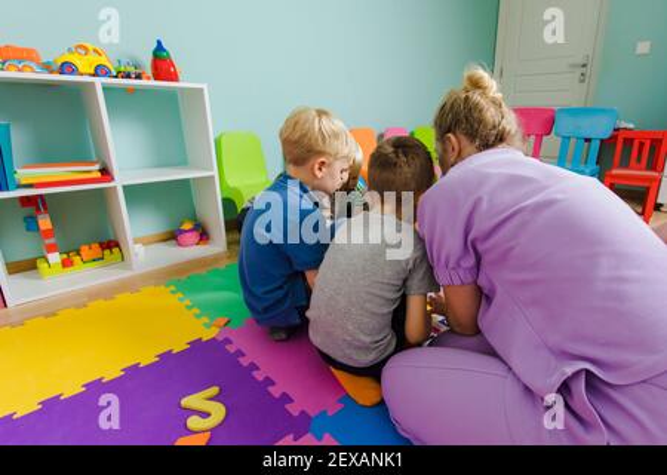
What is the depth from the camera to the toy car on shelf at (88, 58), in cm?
157.1
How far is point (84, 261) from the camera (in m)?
1.795
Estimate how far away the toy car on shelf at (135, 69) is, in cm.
169.1
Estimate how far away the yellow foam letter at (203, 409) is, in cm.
93.5
